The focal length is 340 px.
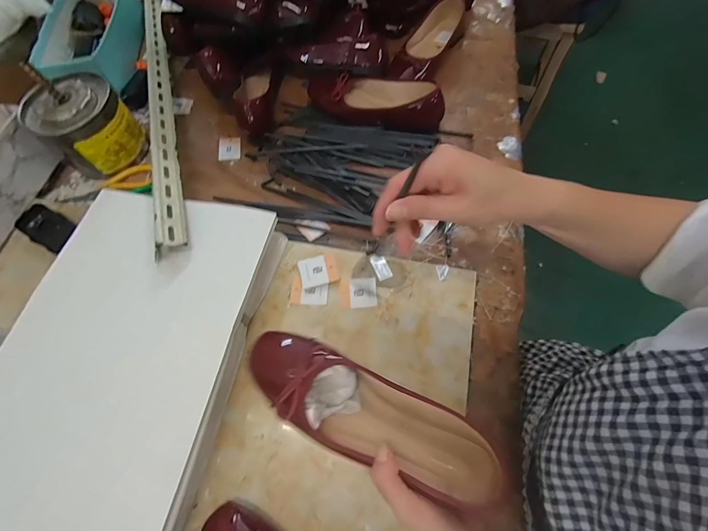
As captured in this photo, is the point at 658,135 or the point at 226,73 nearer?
the point at 226,73

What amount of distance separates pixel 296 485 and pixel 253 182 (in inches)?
17.77

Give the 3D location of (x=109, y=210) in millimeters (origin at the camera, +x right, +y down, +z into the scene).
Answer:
(-334, -75, 466)

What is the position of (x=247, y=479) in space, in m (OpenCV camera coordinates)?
(-0.120, 0.240, 0.384)

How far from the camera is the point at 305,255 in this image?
1.632ft

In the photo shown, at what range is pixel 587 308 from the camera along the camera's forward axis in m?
1.152

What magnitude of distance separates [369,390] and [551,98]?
5.522 feet

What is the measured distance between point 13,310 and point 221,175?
346 millimetres

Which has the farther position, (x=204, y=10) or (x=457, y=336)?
(x=204, y=10)

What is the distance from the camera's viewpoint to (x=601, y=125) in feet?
5.307

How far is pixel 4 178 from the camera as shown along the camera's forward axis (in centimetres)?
51.0

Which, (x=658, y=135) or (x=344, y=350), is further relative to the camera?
(x=658, y=135)

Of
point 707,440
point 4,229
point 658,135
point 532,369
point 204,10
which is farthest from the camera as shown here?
point 658,135

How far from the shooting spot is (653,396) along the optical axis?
22.5 cm

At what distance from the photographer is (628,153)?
171.7 cm

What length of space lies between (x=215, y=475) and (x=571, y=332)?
47.91 inches

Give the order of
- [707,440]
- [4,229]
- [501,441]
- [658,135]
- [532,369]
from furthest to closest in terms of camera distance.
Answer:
1. [658,135]
2. [4,229]
3. [532,369]
4. [501,441]
5. [707,440]

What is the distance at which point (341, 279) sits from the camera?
1.563ft

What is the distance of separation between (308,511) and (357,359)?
0.170 meters

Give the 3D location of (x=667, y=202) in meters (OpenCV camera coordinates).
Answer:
(0.299, -0.061, 0.326)

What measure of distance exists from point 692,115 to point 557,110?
2.017ft

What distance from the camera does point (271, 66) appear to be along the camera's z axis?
67.4cm

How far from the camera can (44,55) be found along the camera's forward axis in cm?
63.9
